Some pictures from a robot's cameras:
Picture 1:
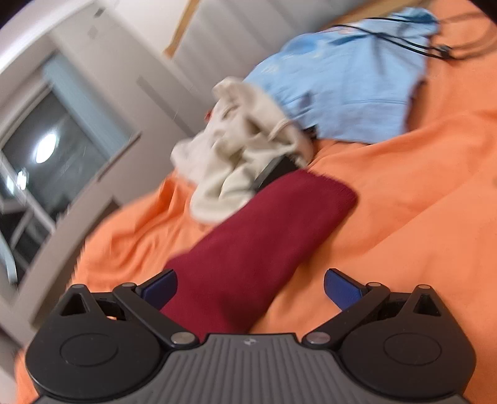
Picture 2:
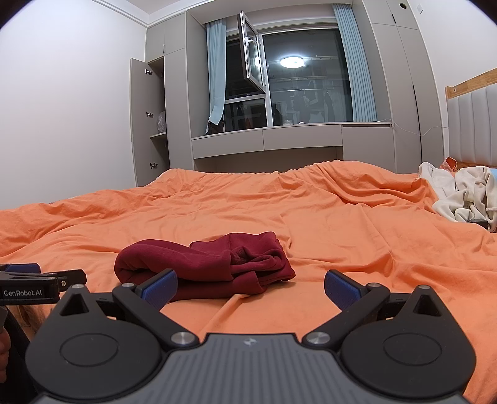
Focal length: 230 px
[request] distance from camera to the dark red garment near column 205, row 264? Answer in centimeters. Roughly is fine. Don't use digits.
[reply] Twenty-six centimetres
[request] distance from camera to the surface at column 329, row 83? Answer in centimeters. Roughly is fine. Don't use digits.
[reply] Two hundred thirty-seven centimetres
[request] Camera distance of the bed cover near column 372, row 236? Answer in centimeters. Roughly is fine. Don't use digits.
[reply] Forty-nine centimetres
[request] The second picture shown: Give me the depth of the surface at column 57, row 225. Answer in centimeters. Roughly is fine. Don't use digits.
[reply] Sixty-four centimetres
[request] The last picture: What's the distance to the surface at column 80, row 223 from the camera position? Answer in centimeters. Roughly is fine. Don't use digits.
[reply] Seventy centimetres
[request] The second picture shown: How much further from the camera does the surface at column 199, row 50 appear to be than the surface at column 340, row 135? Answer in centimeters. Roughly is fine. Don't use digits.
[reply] Thirty-four centimetres
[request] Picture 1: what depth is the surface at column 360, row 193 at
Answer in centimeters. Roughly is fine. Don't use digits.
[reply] Fifteen centimetres
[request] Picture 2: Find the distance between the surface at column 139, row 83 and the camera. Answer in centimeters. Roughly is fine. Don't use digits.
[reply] One hundred ninety-six centimetres
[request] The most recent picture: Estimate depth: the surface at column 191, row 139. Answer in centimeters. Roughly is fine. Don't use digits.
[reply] Two hundred eight centimetres
